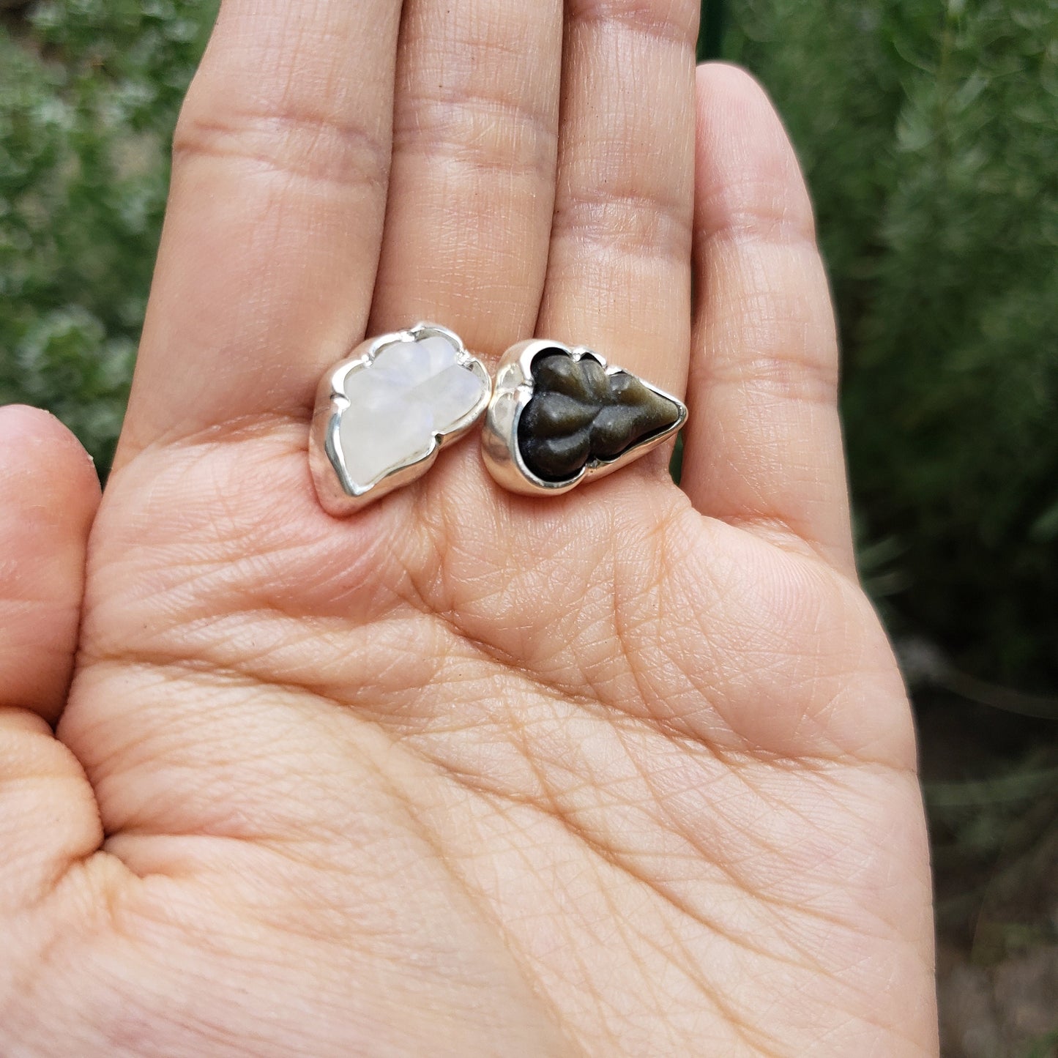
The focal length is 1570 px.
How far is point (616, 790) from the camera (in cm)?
13.7
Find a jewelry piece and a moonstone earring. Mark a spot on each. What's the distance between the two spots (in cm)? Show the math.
Jewelry piece: pixel (568, 417), depth: about 14.3 cm
Moonstone earring: pixel (392, 413), depth: about 13.9 cm
Offset across the image: about 1.6 cm
Depth offset = 14.3 - 13.9 = 0.4 cm
Straight-line distance = sqrt(offset across the image^2 + depth offset^2) = sqrt(1.6^2 + 0.4^2) = 1.6 cm
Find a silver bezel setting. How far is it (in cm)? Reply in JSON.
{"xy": [515, 404], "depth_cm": 14.2}
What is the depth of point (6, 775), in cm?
12.5
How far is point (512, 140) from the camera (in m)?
0.149
